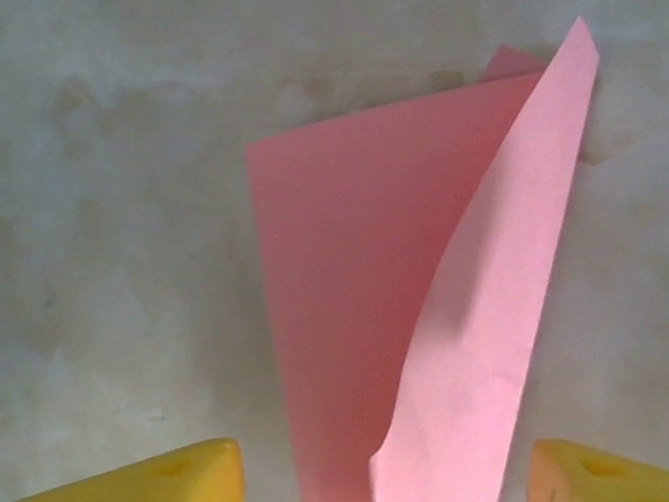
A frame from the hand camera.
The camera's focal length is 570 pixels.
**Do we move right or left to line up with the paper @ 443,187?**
right

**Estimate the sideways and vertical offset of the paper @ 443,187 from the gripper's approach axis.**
right 14 millimeters, up 27 millimeters

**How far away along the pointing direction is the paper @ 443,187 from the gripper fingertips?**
61 millimeters

